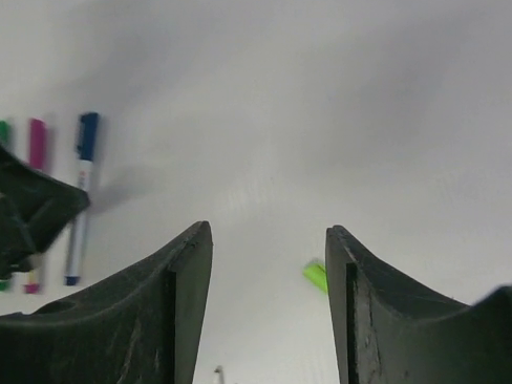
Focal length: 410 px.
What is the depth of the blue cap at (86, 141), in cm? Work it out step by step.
Real span: about 4.0 cm
Endpoints: (84, 160), (90, 112)
Span in pixels = sqrt((90 - 84)^2 + (160 - 112)^2) = 48 px
Distance from the camera = focal length * real span / span in pixels = 410 * 4.0 / 48 = 34.2 cm
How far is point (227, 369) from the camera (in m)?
0.306
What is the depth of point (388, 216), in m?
0.316
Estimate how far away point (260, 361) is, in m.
0.306
